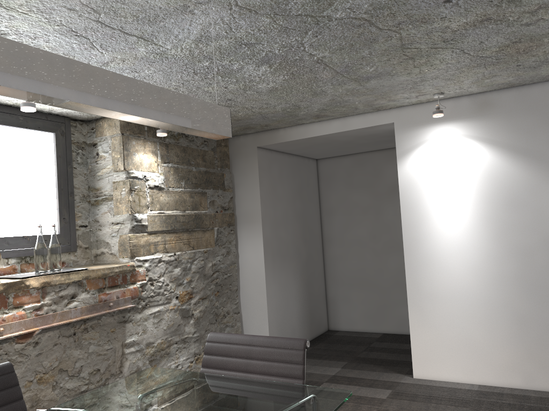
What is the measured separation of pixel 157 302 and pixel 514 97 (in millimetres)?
2991

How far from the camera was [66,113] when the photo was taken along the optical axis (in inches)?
131

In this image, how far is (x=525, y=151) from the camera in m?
3.36

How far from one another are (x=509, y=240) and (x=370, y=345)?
1.91 m

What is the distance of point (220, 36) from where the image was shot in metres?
2.16

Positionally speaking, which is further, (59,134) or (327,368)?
(327,368)

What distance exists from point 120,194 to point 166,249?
560mm

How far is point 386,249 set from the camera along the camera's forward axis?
522 centimetres

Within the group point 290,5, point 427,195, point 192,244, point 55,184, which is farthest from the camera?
point 192,244

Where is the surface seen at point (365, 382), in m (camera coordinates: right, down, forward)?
(0.71, 1.38, 3.70)

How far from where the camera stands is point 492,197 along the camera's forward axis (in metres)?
3.46

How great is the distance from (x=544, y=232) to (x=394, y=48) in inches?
71.2

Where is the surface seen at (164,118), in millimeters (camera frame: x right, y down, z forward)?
(-348, -275, 1501)

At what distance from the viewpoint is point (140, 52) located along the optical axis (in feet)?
7.51

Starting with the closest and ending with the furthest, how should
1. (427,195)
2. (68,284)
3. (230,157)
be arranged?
(68,284) < (427,195) < (230,157)

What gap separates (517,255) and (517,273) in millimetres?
126

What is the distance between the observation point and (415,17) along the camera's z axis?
2093 millimetres

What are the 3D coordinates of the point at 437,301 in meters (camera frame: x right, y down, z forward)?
(1.25, 0.73, 3.65)

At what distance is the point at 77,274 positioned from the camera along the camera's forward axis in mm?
2932

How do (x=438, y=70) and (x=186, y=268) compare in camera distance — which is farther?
(x=186, y=268)

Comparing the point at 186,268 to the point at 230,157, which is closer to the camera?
the point at 186,268

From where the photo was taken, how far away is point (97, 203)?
353 centimetres

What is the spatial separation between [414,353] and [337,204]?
2.16m
